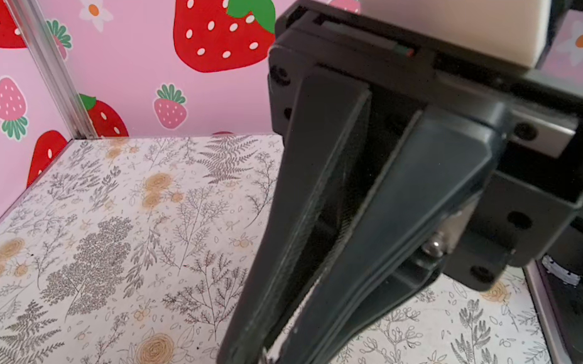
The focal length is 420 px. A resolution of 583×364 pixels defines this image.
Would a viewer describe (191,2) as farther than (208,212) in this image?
Yes

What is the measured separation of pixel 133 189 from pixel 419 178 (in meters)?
0.604

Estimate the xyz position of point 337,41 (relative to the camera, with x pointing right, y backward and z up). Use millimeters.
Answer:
(13, -127, 40)

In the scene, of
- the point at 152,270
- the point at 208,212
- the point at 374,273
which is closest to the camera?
the point at 374,273

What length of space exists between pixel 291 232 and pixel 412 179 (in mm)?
32

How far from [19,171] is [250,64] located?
0.431m

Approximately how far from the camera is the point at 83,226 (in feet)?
1.940

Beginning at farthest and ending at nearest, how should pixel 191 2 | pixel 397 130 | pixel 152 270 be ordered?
pixel 191 2, pixel 152 270, pixel 397 130

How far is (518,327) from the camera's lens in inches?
16.10

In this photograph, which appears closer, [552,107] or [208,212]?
[552,107]

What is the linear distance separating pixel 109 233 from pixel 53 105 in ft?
1.152

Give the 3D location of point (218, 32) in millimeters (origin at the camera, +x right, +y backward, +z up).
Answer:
(-123, -681, 227)

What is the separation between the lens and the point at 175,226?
1.862 ft

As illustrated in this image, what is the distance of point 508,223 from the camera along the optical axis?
0.137 metres

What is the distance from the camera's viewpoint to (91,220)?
0.599m

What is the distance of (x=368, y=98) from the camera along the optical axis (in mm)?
118

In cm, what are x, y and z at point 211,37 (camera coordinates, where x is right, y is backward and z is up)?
(-13.6, -68.9, 22.2)

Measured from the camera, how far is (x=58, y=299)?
496 mm

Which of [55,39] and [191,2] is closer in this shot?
[191,2]

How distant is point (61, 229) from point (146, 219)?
128mm

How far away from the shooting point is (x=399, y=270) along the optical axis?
13.7 cm

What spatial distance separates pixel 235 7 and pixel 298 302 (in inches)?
23.95

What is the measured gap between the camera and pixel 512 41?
0.368 ft
